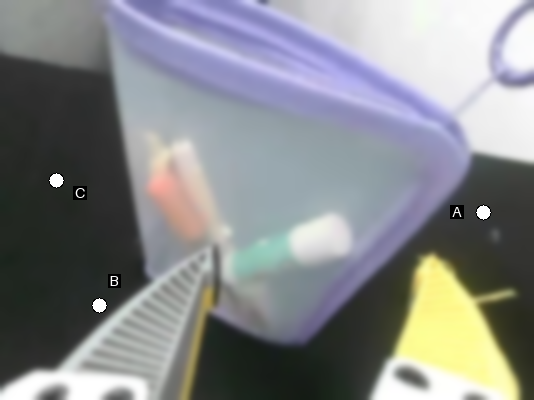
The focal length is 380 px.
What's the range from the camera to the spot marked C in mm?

Its depth is about 339 millimeters.

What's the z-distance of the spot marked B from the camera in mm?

The camera is 272 millimeters from the spot marked B.

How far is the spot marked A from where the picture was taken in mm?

Roughly 522 millimeters.

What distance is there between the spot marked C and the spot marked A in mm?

Straight line: 523 millimeters.

